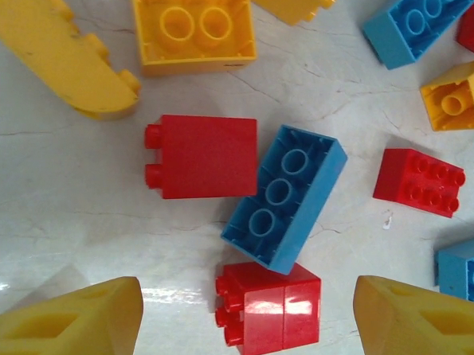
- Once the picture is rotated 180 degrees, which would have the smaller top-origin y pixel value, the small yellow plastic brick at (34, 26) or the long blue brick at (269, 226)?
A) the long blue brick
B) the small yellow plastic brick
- A
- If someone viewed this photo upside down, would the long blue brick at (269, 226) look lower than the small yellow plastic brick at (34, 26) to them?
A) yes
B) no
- B
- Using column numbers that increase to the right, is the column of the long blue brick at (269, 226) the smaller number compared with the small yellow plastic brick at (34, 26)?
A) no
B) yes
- A
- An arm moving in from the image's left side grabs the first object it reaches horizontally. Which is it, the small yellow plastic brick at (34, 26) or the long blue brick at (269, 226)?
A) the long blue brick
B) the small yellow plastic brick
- B
